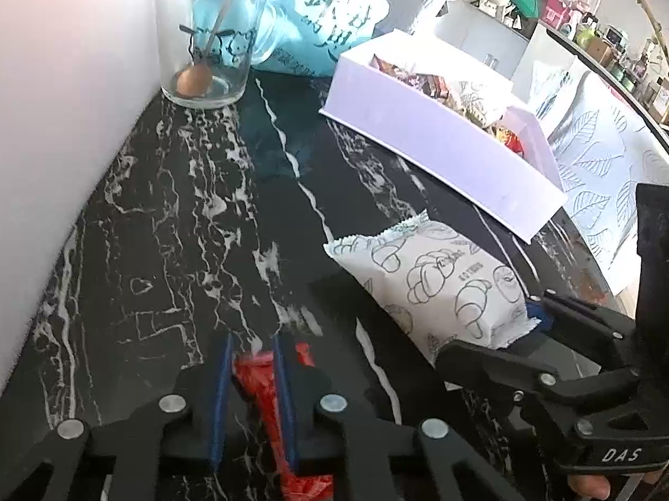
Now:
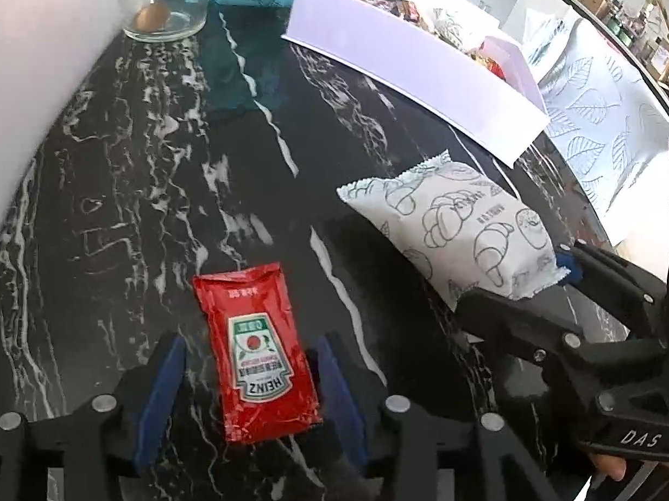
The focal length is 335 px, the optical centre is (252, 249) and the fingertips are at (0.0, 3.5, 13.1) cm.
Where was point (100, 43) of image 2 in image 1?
[140, 104]
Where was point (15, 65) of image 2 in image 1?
[61, 125]
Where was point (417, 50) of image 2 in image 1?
[445, 129]
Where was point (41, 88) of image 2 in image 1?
[82, 150]
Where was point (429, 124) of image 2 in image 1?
[458, 207]
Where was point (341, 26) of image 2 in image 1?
[378, 105]
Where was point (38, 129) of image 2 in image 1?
[79, 194]
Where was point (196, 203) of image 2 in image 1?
[249, 292]
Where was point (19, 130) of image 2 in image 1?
[62, 195]
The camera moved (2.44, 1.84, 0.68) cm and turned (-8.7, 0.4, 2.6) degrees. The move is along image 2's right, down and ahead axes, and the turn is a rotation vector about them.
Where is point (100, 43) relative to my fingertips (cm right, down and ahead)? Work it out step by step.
Same point in image 1: (140, 104)
Lens distortion: too large to triangulate
Estimated depth ≈ 20.8 cm
Right of the camera ≈ -12.0 cm
Down from the camera ≈ -16.3 cm
From the fingertips = (right, down, depth) - fingertips = (-12.0, -16.3, 20.8) - (0.0, 3.5, 13.1) = (-12.0, -19.8, 7.7) cm
If I closed now, would that point be between the fingertips? no
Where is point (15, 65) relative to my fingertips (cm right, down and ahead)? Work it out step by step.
Same point in image 1: (61, 125)
Lens distortion: too large to triangulate
Estimated depth ≈ 12.3 cm
Right of the camera ≈ -12.5 cm
Down from the camera ≈ -9.7 cm
From the fingertips = (right, down, depth) - fingertips = (-12.5, -9.7, 12.3) - (0.0, 3.5, 13.1) = (-12.5, -13.2, -0.8) cm
If I closed now, would that point be between the fingertips? no
